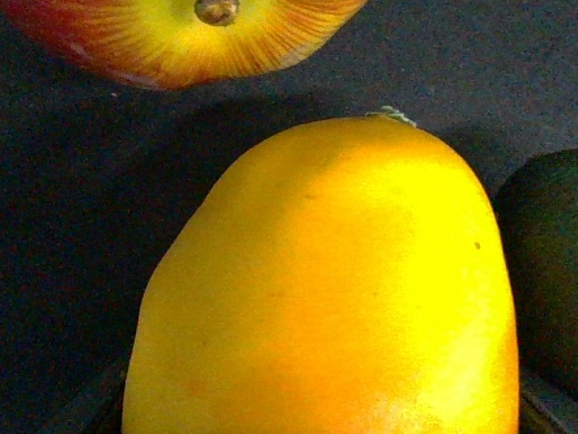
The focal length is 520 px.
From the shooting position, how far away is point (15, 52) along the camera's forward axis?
115 mm

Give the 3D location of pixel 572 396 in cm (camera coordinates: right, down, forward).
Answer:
(4.3, 2.8, 8.1)

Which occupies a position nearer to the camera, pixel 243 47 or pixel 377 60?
pixel 243 47

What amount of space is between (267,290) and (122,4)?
4.6 cm

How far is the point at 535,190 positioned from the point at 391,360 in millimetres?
49

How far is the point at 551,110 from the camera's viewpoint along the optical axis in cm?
13.1

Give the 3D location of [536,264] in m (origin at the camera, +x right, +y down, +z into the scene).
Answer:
(0.041, 0.008, 0.089)

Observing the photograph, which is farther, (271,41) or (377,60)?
(377,60)

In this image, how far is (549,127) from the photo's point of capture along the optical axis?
13.1 cm

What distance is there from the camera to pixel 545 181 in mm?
96

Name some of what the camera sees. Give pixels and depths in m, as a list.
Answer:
- mango (327,347): 0.064 m

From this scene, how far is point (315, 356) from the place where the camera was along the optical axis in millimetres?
64

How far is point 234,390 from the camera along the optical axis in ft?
0.208

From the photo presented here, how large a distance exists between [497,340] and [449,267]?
0.043 ft

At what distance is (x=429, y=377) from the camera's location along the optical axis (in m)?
0.066

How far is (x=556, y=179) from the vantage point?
94mm

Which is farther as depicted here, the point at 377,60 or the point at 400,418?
the point at 377,60

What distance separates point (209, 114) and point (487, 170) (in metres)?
0.067
